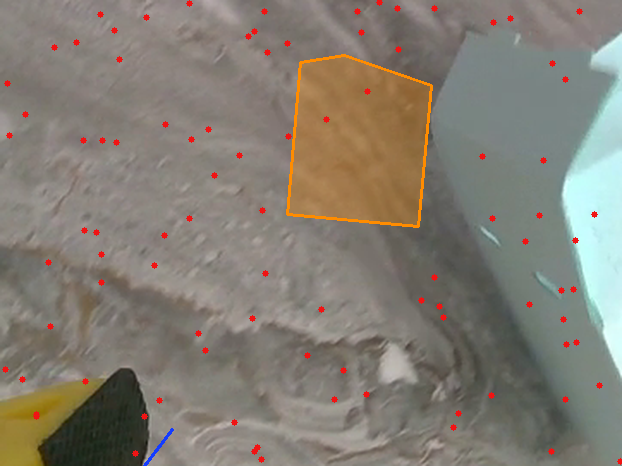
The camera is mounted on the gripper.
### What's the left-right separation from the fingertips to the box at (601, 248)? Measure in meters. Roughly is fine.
My estimate is 0.06 meters right.

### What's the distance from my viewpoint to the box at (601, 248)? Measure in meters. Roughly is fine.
Around 0.21 meters.

